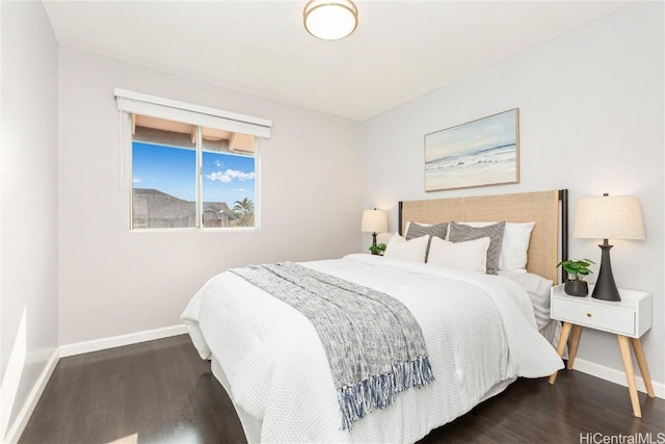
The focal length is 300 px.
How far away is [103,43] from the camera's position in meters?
2.56

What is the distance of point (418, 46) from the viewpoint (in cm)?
258

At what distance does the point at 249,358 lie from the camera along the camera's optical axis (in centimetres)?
130

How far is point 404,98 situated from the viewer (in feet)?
12.1

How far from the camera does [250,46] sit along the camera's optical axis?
259 cm

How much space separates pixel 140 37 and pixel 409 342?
3.03 meters

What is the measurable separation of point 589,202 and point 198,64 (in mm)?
3389

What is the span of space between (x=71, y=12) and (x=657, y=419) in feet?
15.1

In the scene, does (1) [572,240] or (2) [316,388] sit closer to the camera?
(2) [316,388]

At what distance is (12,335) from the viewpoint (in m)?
1.55

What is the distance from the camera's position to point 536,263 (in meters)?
2.51

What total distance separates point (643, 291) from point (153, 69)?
440cm

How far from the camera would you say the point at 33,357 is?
1.91 m

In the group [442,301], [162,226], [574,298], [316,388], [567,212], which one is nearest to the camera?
[316,388]

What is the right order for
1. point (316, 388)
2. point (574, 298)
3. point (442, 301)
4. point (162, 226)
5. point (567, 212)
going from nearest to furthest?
point (316, 388) < point (442, 301) < point (574, 298) < point (567, 212) < point (162, 226)

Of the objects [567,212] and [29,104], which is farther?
[567,212]

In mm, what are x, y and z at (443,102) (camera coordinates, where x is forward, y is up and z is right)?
(3348, 1319, 1222)

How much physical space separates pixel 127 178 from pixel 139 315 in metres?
1.32

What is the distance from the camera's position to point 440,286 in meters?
1.85

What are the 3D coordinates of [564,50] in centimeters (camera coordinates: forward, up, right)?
(240, 136, 184)

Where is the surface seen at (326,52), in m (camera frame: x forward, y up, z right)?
(2.68, 1.50, -0.05)

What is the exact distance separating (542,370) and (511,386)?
0.31 metres
